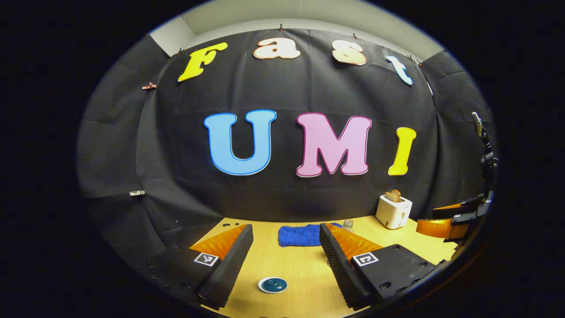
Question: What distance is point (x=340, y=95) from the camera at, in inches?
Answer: approximately 20.5 in

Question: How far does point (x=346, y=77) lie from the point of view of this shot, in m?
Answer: approximately 0.502 m

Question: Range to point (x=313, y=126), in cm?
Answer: approximately 55.2 cm

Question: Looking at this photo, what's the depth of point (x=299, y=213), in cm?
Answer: approximately 67.2 cm

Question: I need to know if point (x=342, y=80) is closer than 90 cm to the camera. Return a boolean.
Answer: true

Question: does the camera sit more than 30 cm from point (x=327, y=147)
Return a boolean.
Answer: true

